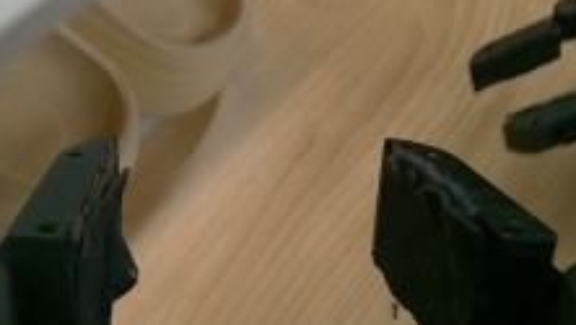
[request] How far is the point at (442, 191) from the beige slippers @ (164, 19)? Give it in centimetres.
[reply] 25.5 centimetres or so.
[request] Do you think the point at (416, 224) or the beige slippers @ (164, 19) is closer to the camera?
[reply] Looks like the point at (416, 224).
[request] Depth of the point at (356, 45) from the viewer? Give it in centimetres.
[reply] Close to 38.5 centimetres.
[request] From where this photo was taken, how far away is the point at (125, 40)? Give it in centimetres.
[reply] Roughly 24.6 centimetres from the viewpoint.
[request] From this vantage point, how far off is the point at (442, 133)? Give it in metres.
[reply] Close to 0.379 metres.
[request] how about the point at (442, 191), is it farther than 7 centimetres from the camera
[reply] yes
